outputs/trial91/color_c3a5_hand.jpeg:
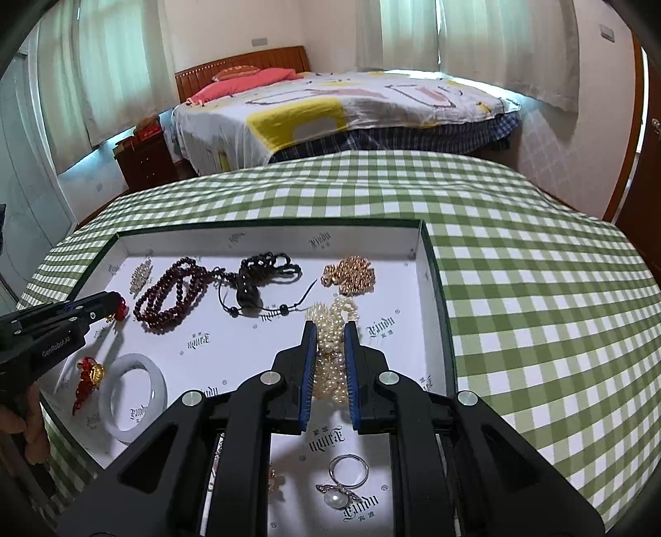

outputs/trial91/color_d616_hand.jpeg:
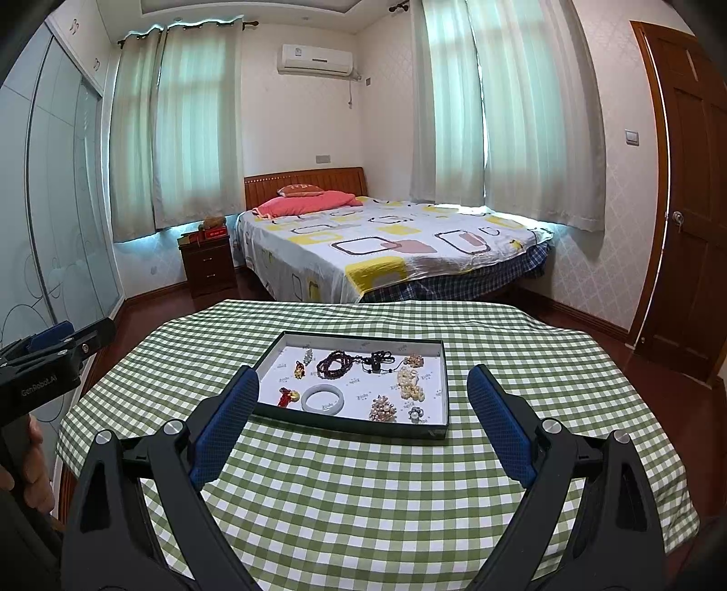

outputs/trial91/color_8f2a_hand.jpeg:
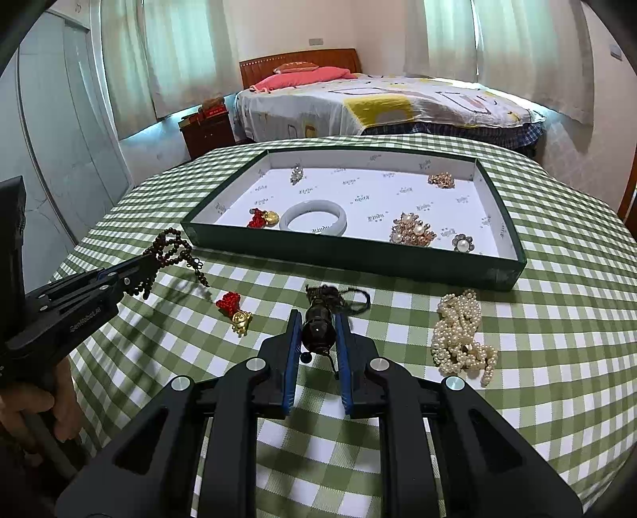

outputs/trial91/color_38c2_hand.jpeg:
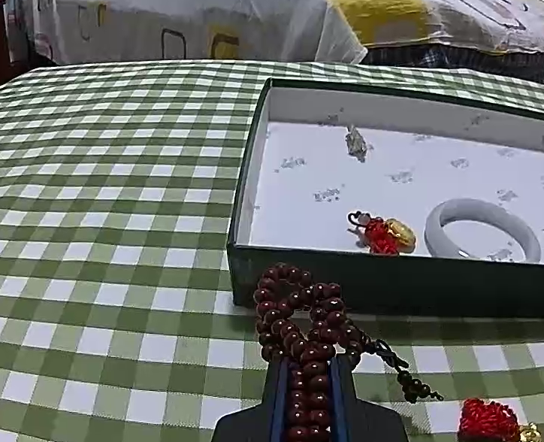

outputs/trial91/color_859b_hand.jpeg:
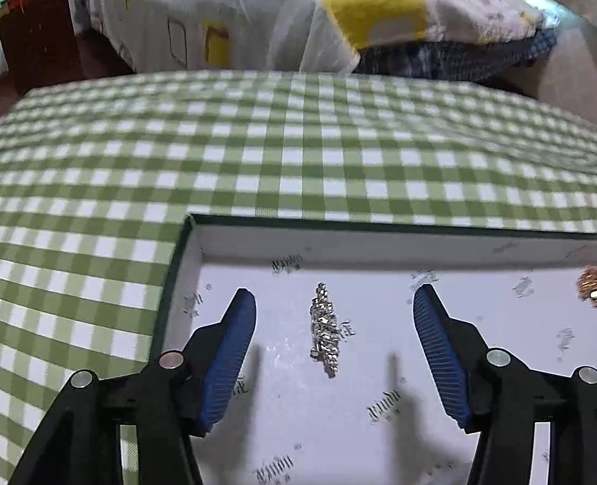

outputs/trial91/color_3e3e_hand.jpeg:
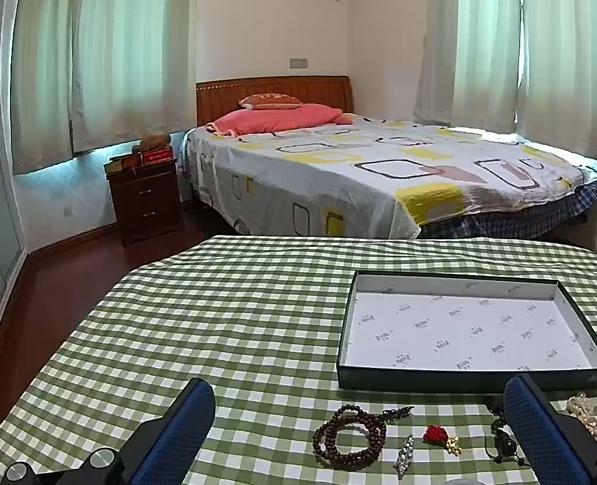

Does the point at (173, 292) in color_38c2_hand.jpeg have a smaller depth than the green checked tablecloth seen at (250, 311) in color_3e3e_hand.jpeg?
yes
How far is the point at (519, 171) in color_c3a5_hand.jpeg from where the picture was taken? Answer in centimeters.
about 114.9 centimeters
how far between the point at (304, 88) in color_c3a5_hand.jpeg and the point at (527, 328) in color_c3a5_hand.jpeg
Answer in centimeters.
about 91.2 centimeters
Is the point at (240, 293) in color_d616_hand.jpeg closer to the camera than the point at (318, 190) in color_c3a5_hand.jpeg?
no
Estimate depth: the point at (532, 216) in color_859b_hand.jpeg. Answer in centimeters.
about 21.1 centimeters
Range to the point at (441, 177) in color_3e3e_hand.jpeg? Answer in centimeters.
about 92.6 centimeters
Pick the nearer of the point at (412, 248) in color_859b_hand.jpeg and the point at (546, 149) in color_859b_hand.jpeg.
the point at (412, 248) in color_859b_hand.jpeg
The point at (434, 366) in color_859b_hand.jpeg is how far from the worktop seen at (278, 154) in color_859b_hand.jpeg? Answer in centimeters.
about 18.2 centimeters
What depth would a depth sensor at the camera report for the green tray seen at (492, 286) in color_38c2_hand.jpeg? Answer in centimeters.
about 18.5 centimeters
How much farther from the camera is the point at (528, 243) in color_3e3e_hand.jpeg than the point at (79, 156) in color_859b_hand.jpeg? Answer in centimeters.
46.0 centimeters
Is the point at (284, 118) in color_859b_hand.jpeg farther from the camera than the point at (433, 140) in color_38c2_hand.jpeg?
no
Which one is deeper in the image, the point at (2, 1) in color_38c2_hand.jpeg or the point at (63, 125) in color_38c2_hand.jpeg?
the point at (2, 1) in color_38c2_hand.jpeg
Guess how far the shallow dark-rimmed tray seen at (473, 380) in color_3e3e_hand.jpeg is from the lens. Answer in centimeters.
about 31.9 centimeters
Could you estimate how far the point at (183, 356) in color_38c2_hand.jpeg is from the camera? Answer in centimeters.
about 18.0 centimeters
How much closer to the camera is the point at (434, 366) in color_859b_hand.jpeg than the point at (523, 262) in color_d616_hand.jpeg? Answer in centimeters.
127.1 centimeters
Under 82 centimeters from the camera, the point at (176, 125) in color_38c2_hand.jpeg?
yes
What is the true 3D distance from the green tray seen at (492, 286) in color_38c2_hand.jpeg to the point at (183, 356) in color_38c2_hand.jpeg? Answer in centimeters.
about 13.6 centimeters
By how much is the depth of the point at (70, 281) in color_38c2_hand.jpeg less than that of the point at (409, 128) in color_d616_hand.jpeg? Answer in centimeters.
206.6 centimeters
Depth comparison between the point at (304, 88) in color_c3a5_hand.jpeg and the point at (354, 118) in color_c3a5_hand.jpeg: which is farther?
the point at (304, 88) in color_c3a5_hand.jpeg
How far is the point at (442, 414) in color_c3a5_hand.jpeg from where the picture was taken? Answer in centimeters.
about 6.2 centimeters
